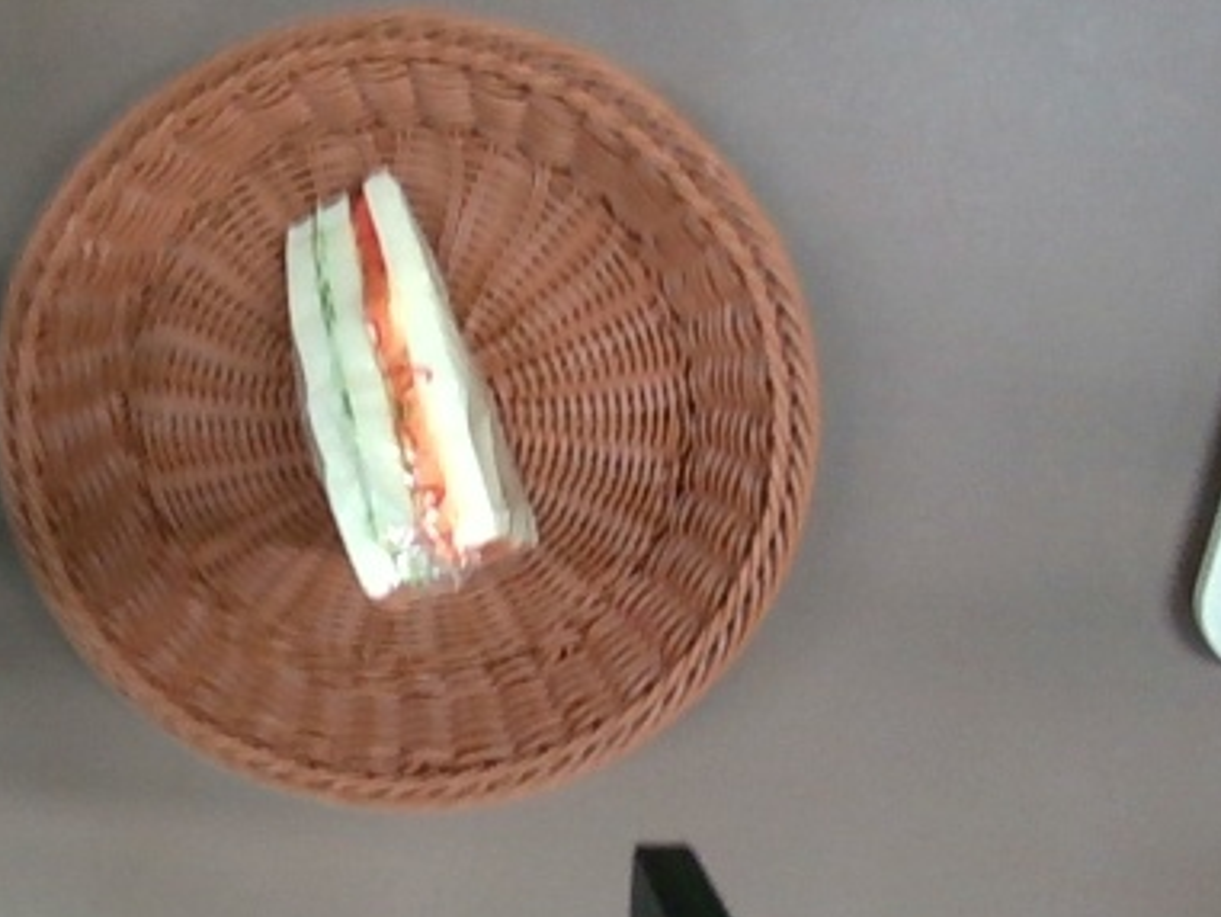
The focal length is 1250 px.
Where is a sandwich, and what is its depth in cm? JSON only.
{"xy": [402, 386], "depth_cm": 39.6}
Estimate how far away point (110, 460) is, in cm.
49.0
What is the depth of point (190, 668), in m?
0.493
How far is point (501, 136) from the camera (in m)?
0.448
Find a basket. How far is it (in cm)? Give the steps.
Position in the image: (677, 633)
Edge pixels: (405, 14), (405, 806)
Apparent span = 806 − 14 = 792 px
True span ≈ 29.1 cm
Distance = focal length × true span / apparent span = 1250 × 29.1 / 792 = 45.9 cm
